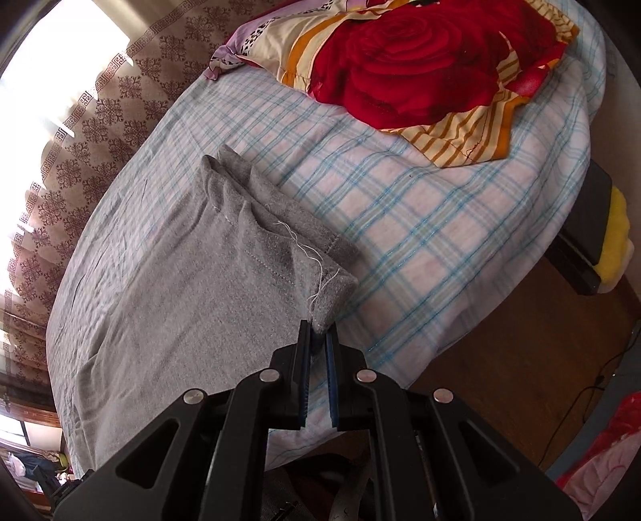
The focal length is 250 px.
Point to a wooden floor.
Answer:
(521, 341)

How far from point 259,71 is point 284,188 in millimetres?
334

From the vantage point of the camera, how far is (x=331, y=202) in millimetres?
180

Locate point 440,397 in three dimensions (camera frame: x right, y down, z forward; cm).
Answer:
(3.8, 4.2, 6.3)

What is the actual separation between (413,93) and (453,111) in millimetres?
33

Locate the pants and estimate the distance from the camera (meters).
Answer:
(180, 281), 0.213 meters

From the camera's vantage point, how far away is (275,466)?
141 mm

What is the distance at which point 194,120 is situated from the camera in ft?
1.335

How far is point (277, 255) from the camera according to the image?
164 millimetres

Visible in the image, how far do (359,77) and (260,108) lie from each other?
18.4 centimetres

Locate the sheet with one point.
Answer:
(421, 225)

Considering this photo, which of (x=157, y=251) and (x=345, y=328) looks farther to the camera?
(x=157, y=251)

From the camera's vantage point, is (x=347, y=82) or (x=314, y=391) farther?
(x=347, y=82)

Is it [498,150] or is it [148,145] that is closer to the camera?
[498,150]

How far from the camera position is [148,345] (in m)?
0.208

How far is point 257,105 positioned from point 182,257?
0.825ft

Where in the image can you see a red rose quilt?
[421, 60]

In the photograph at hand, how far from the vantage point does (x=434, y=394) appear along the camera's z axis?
6.5 cm

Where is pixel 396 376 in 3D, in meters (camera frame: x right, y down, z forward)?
(0.043, 0.062, 0.122)

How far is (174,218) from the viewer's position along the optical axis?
0.254 m

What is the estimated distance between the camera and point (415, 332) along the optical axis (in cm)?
12.1
